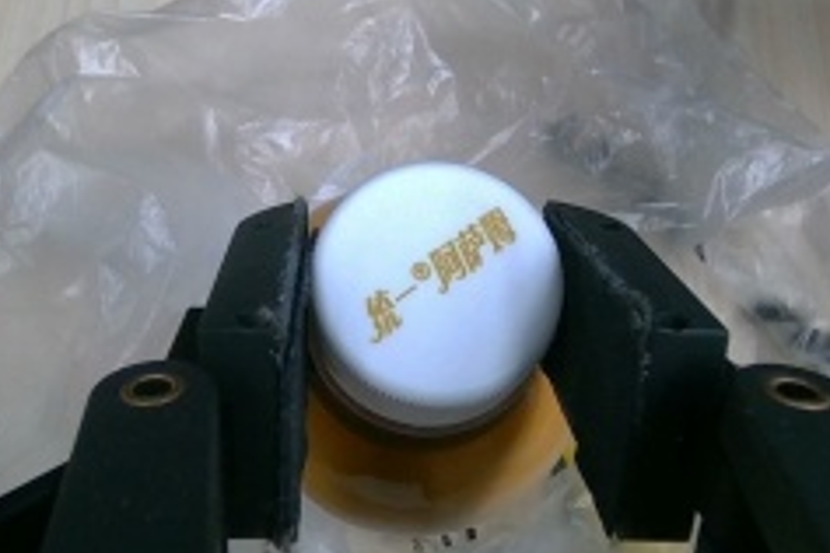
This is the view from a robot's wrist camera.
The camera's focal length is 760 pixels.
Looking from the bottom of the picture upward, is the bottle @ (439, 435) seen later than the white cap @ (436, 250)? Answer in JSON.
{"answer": "no"}
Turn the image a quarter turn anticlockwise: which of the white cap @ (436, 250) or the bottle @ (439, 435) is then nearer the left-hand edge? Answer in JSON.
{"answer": "the white cap"}
